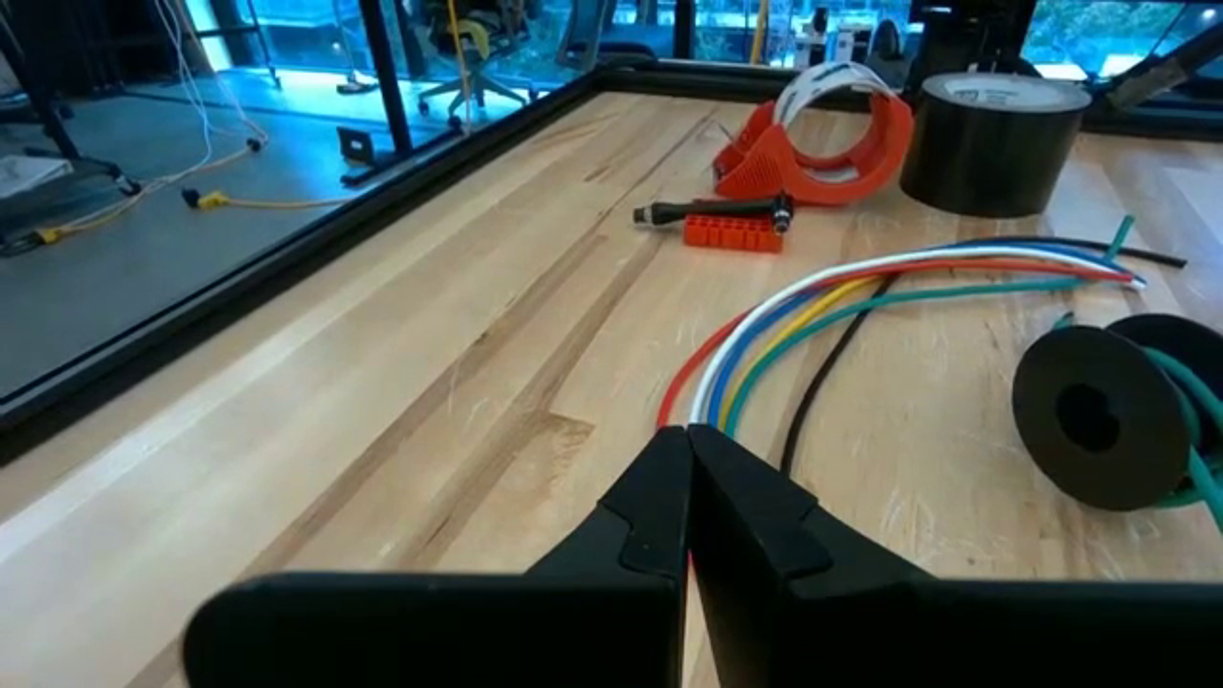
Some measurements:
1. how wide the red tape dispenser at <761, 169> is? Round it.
12 cm
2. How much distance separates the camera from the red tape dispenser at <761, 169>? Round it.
It's 44 cm away.
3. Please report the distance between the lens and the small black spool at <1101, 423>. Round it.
Somewhere near 22 cm.
